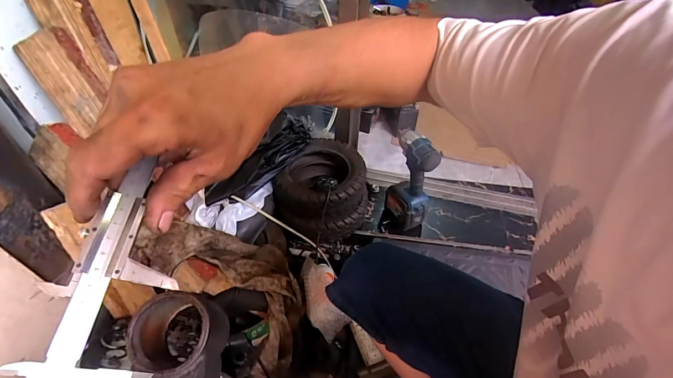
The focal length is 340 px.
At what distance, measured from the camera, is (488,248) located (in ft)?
3.155

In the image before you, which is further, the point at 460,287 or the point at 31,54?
the point at 31,54

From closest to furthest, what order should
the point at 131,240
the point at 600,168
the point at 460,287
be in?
the point at 131,240, the point at 600,168, the point at 460,287

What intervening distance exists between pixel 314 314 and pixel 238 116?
0.640m

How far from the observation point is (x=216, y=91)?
21.5 cm

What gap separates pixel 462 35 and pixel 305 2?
73.70 inches

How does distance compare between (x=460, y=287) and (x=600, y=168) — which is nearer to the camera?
(x=600, y=168)

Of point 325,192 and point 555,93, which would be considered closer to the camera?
point 555,93

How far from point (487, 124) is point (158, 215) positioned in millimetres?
293

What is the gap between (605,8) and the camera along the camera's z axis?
0.248m

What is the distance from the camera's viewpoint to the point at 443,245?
963mm

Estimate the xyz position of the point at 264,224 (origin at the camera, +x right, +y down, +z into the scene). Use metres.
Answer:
(-0.189, 0.093, 0.880)

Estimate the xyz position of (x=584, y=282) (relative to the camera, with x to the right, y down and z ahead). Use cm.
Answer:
(18.5, 7.0, 25.1)

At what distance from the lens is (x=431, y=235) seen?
0.981 m

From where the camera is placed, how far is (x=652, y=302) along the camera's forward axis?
8.09 inches

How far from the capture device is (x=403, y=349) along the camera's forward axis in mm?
493

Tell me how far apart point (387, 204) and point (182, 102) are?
2.763ft

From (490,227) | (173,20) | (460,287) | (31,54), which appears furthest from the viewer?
(173,20)

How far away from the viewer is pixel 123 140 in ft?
0.613

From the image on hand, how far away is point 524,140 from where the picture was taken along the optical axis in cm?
31.4

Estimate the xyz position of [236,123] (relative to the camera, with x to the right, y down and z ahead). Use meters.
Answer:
(-0.066, -0.043, 0.223)

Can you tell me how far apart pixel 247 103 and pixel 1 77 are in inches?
30.97

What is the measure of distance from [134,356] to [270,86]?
7.76 inches
